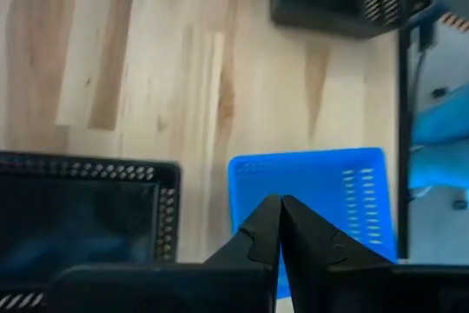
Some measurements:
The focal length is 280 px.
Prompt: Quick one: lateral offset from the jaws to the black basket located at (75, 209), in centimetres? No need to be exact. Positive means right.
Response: -16

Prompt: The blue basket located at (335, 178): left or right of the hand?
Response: right

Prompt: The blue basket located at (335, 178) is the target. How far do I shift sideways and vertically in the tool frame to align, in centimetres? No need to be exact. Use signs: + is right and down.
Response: [7, 7]

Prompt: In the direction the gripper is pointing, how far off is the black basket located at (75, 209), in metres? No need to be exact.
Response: 0.10

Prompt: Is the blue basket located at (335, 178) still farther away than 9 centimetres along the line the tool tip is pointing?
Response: yep

